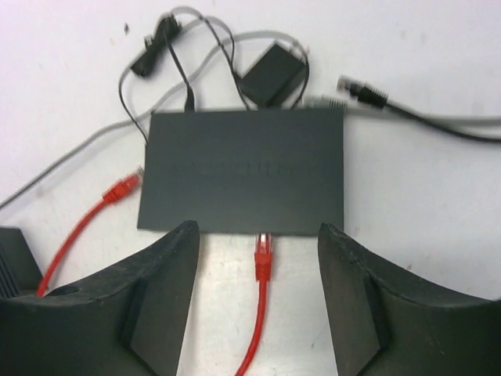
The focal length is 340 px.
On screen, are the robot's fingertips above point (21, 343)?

yep

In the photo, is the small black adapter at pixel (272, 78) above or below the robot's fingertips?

above

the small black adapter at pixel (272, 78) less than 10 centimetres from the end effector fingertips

nope

